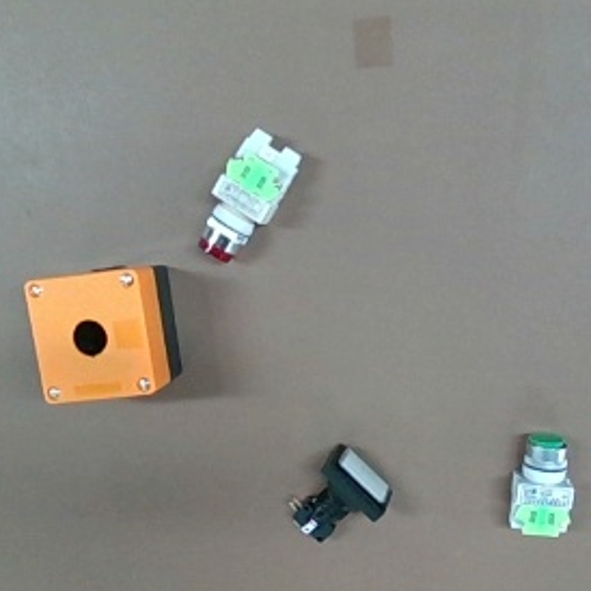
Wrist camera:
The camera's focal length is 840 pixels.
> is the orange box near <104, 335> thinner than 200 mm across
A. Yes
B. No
A
